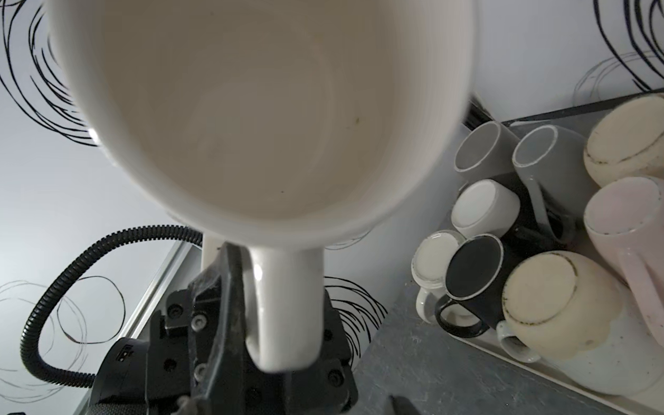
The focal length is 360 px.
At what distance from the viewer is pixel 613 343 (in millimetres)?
298

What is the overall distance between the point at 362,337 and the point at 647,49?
60.0 cm

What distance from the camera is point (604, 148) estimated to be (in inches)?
13.96

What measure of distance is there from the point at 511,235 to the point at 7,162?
78.3 centimetres

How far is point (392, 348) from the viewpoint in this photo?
1.998 feet

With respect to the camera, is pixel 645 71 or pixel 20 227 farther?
pixel 20 227

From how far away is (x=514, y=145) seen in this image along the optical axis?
1.548ft

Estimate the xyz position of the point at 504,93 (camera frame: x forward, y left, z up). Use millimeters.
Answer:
(681, -309, 193)

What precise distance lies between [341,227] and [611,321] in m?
0.319

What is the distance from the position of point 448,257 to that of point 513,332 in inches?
5.52

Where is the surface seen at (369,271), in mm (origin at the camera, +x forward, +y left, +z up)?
(741, -73, -123)

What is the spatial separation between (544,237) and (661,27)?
25.8cm

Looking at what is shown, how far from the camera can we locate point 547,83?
60.1cm

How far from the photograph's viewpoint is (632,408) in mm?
314

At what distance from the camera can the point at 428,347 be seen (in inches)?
21.46

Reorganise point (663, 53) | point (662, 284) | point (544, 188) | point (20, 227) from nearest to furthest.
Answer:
point (662, 284) → point (544, 188) → point (663, 53) → point (20, 227)

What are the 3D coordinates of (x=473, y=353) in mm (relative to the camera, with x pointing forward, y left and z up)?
(473, -177, -175)

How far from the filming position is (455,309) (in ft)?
1.700

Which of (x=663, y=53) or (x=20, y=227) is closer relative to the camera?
(x=663, y=53)

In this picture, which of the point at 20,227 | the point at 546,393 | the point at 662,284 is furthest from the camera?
the point at 20,227

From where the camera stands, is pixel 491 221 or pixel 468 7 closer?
pixel 468 7

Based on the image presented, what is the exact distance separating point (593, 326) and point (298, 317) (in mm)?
302

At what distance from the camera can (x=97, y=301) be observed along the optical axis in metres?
0.609
